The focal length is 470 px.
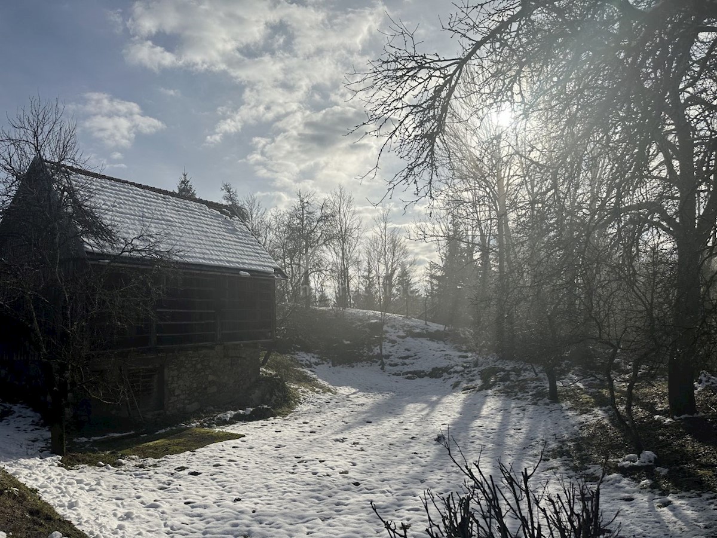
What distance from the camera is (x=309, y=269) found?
125 ft

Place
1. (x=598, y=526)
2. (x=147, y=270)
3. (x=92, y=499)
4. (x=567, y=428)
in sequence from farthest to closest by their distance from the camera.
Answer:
(x=147, y=270) > (x=567, y=428) > (x=92, y=499) > (x=598, y=526)

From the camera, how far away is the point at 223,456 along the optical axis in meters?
10.7

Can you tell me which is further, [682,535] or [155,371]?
[155,371]

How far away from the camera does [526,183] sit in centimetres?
677

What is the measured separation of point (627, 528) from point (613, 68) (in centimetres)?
574

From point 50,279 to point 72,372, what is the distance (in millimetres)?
2250

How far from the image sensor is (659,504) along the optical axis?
6.48 meters

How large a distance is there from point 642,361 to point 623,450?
260 cm

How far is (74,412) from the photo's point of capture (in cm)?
1260

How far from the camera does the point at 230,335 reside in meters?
16.6

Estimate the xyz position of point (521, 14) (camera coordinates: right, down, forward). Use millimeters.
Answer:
(1915, -2987, 5527)

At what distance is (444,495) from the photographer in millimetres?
7680

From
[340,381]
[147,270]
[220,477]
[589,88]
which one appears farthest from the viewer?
[340,381]

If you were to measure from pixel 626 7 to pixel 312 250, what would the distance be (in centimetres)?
3590

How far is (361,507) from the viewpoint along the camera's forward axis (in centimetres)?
757

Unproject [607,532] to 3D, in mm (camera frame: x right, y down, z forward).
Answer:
(2980, 3151, 5633)

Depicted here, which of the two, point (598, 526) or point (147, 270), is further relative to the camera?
point (147, 270)

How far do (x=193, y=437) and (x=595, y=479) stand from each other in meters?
9.43

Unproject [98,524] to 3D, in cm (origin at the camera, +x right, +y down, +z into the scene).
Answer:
(-374, 368, 679)

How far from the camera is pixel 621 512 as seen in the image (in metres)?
6.55

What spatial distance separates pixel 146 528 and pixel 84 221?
685cm

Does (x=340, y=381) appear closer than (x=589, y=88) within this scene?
No
